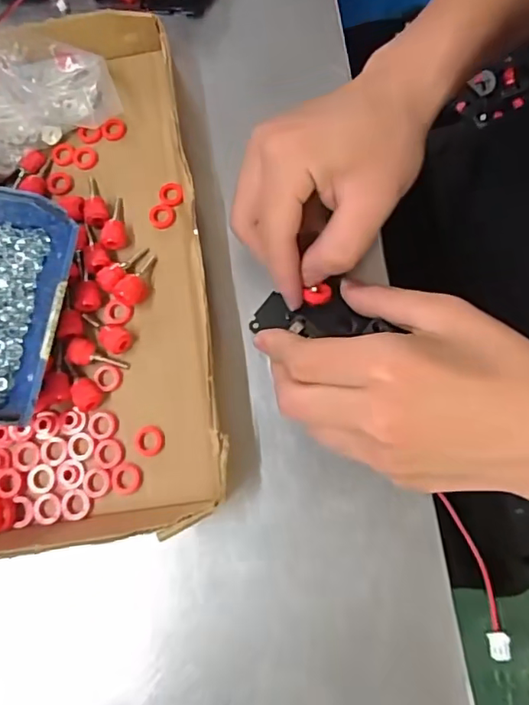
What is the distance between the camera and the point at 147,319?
1.051ft

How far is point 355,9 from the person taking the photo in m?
0.894

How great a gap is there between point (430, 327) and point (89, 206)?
211 mm

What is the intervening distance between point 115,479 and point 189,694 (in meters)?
0.107

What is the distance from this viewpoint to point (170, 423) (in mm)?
311

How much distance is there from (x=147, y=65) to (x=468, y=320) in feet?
0.901

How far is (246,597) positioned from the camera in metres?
0.311

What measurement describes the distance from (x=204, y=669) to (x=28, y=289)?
22.1 centimetres

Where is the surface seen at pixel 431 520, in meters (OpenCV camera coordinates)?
(0.083, 0.078, 0.311)

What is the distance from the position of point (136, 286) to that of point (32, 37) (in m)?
0.191

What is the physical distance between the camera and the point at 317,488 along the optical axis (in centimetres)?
31.3

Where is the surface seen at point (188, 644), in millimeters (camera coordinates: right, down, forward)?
(-43, 141, 309)

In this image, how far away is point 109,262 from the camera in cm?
31.2

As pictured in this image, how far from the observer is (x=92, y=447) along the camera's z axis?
30.7cm

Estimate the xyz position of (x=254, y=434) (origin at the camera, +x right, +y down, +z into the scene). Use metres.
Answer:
(-0.009, 0.040, 0.321)

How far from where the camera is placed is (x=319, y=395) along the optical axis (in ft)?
0.836

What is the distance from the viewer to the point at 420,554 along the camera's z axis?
30.8 cm
